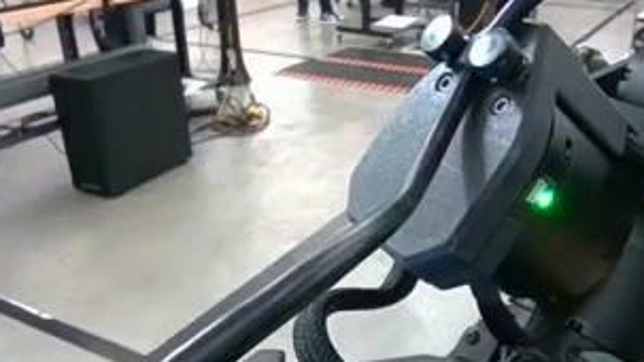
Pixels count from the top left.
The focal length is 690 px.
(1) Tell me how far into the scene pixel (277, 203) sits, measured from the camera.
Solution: Looks like 126.0 in.
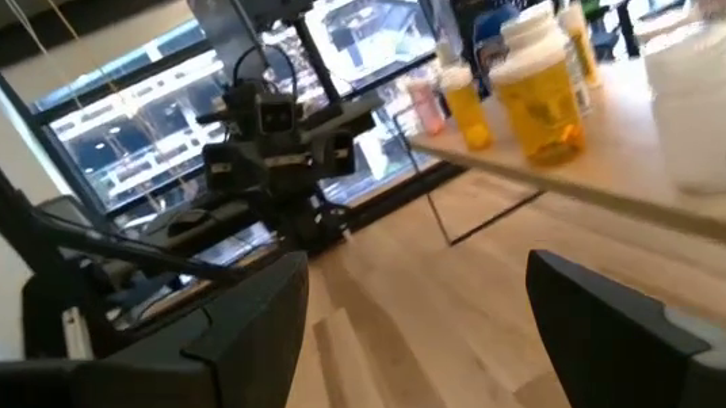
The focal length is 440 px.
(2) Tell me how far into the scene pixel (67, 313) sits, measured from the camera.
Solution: Looks like 26.8 in.
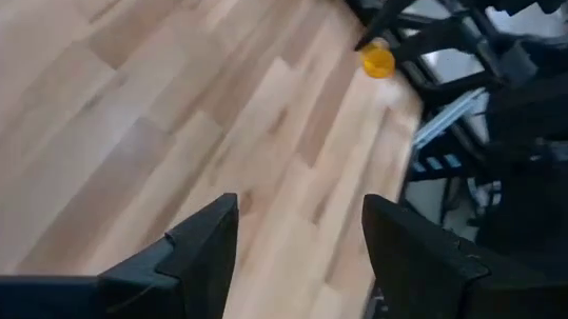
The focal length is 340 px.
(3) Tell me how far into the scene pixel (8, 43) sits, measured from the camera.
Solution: Looks like 11.1 in.
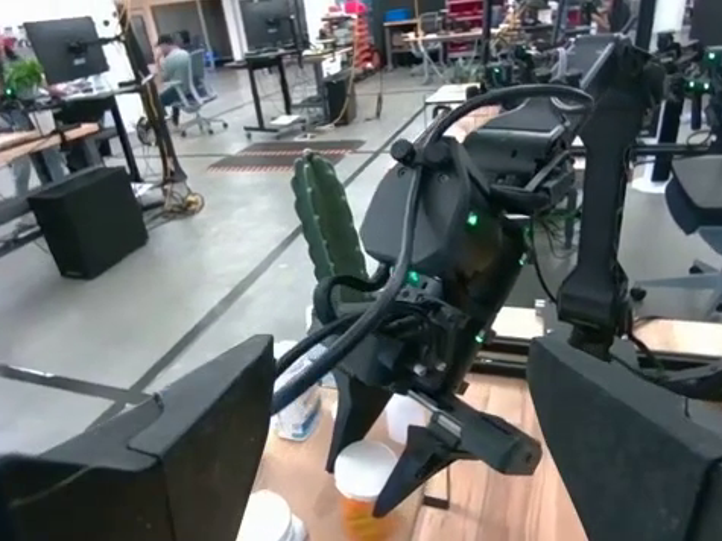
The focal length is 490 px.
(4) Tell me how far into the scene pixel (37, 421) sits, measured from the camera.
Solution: Looks like 79.3 in.
